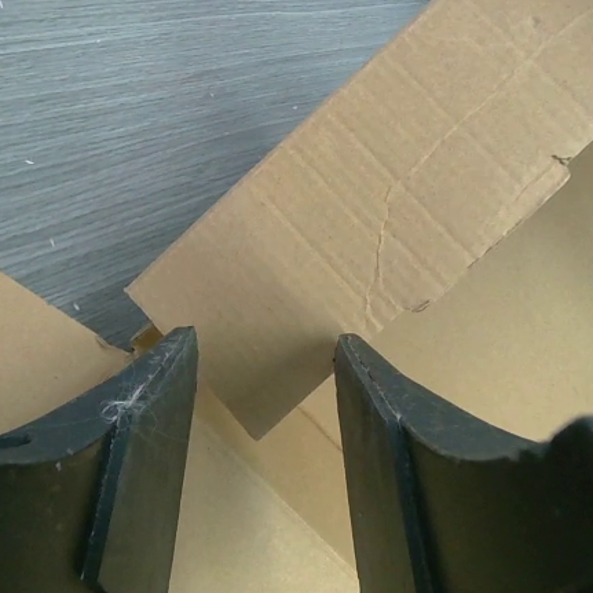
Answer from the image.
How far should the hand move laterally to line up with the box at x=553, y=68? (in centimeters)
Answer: 7.8 centimeters to the right, more or less.
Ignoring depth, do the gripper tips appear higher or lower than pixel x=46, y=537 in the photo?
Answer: The gripper tips are higher in the photo.
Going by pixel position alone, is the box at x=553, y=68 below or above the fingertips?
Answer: The box at x=553, y=68 appears above the fingertips in the camera image.
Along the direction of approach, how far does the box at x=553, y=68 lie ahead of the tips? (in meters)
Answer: 0.052 meters.
